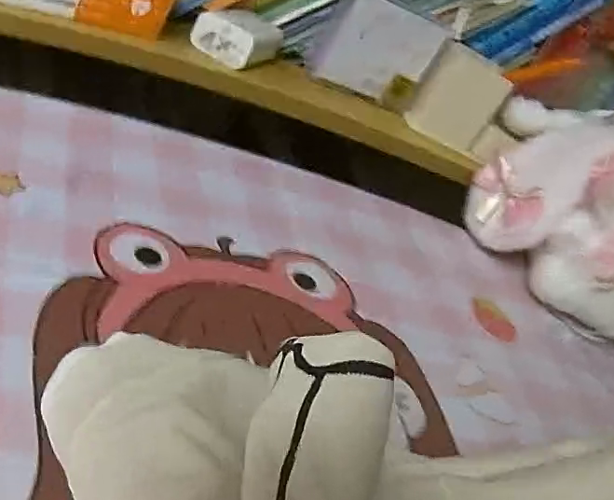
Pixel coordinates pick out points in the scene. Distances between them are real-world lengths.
the spot at pixel 533,349 / the spot at pixel 384,33 distance - 0.24 m
the spot at pixel 59,221 z distance from camera - 0.30 m
the spot at pixel 483,79 z-depth - 0.50 m
estimated depth of the spot at pixel 436,277 - 0.44 m
viewer distance to the spot at pixel 296,148 - 0.49 m
the spot at pixel 384,33 z-depth - 0.49 m
